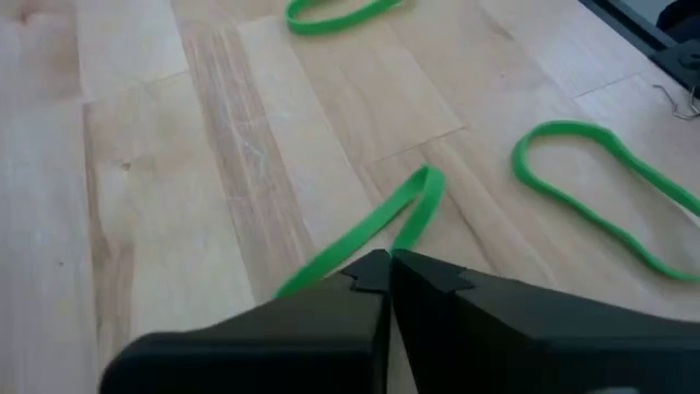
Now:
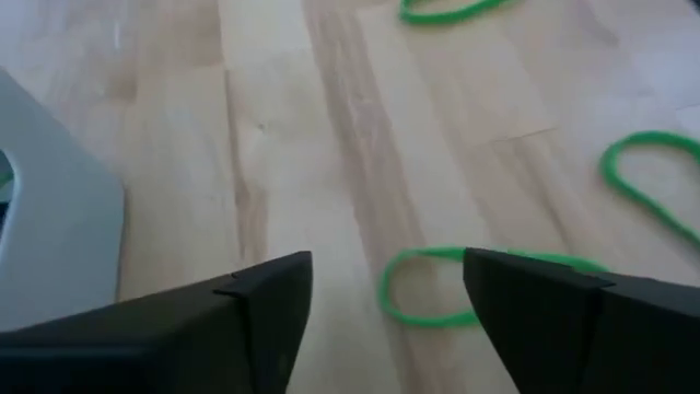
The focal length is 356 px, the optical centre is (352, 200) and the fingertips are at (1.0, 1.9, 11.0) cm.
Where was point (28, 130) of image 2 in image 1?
out of view
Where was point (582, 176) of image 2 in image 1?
[495, 177]
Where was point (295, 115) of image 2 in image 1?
[168, 147]
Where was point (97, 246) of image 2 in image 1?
out of view
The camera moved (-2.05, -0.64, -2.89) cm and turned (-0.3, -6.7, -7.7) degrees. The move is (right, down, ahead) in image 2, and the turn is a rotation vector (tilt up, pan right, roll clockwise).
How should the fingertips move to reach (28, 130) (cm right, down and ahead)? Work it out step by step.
In image 1: out of view, so can't triangulate
Depth by eye ≈ 10.7 cm
Right of the camera ≈ -9.9 cm
Down from the camera ≈ -2.1 cm
Offset = (right, down, depth) − fingertips = (-9.9, -2.1, 10.7) − (1.0, 1.9, 11.0) = (-10.9, -4.0, -0.3) cm
Between the fingers? no
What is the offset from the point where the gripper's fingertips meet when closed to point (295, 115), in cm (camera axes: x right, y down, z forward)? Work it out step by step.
In image 1: (168, 147)
Lens distortion: small
Corrected for the turn = (168, 147) rotated by (0.3, 6.7, 7.7) degrees = (226, 127)
Shift in x = 226 − 295 = -69 px
Pixels from centre = 226 − 352 = -126 px
Depth = (focal length × move right − pixels from centre × move ahead) / shift = (356 × (-2.05) − (-126) × (-2.89)) / (-69) = (-729.8 − 364.14) / (-69) = -1093.94 / (-69) = 15.9 cm
Right of the camera = (x − centre x) × depth / focal length = (295 − 352) × 15.9 / 356 = -2.5 cm
Down from the camera = (y − centre y) × depth / focal length = (115 − 200) × 15.9 / 356 = -3.8 cm
Offset = (right, down, depth) − fingertips = (-2.5, -3.8, 15.9) − (1.0, 1.9, 11.0) = (-3.5, -5.7, 4.9) cm
Between the fingers? no
